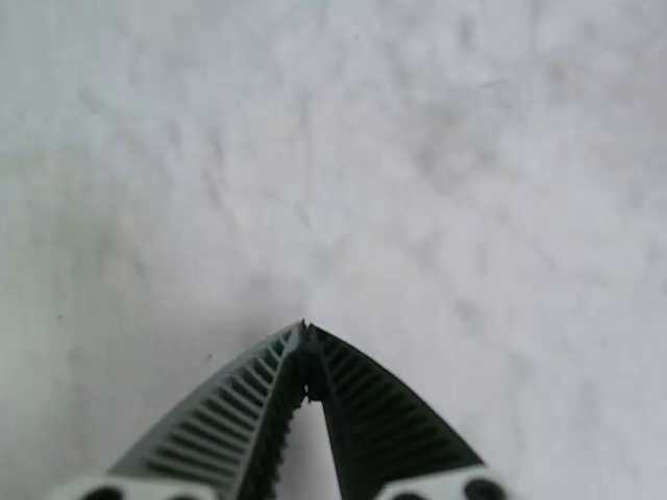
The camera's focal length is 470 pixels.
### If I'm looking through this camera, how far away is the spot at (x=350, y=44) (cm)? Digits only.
15.4

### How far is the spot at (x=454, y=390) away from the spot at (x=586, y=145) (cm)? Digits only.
7.9

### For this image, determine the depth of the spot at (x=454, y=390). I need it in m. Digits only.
0.131

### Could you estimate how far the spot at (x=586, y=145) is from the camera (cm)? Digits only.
13.6

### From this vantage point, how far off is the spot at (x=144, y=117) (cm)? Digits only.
16.2

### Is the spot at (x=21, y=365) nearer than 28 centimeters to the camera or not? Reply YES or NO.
YES

